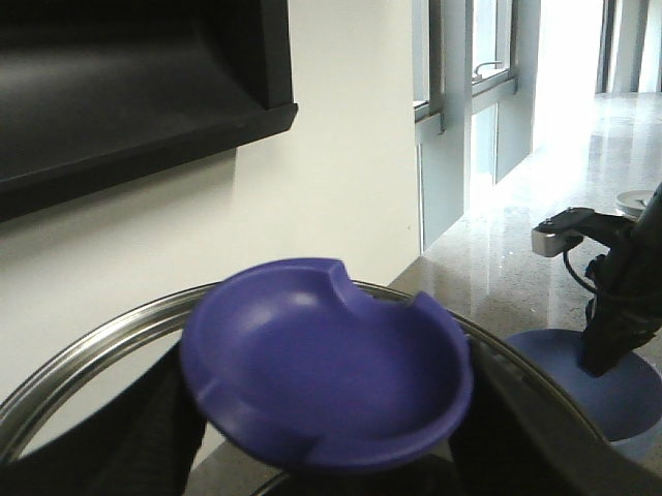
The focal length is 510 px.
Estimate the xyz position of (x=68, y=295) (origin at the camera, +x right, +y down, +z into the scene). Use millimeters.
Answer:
(-187, 48, 365)

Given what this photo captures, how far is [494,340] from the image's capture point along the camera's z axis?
0.199 meters

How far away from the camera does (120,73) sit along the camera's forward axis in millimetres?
343

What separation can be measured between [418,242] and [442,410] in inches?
30.72

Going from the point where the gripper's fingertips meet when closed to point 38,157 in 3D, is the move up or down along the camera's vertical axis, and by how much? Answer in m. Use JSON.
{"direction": "up", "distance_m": 0.071}

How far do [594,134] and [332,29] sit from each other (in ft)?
4.026

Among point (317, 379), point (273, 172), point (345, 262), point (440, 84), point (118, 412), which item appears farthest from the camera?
point (440, 84)

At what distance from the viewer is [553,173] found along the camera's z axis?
122.0 cm

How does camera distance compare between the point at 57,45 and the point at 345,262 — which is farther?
the point at 345,262

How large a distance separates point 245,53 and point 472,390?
13.89 inches

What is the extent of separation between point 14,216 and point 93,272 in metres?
0.113

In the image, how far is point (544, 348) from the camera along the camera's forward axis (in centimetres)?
50.6

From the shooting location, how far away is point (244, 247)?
510 millimetres

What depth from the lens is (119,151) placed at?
1.029ft

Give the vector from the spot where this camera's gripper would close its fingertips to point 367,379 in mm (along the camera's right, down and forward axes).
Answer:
(8, 1, -3)

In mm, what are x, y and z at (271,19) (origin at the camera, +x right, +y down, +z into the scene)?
(-46, -160, 394)

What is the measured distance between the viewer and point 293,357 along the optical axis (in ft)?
0.384

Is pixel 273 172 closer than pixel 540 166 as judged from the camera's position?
Yes

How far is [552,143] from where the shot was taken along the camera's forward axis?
4.870 feet

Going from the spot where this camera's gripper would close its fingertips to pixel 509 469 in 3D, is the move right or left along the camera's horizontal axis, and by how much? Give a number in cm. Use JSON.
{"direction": "right", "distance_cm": 3.4}

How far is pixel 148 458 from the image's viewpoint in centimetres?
9.7

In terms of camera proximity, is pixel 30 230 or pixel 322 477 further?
pixel 30 230

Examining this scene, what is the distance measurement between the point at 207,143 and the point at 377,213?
393 mm

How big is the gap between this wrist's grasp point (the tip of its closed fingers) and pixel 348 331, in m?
0.012

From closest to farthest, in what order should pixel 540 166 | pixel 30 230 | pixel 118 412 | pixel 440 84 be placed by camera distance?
pixel 118 412 → pixel 30 230 → pixel 540 166 → pixel 440 84

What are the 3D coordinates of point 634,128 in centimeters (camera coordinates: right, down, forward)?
(90.7, -29.6, 154.3)

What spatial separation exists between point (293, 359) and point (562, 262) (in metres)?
0.775
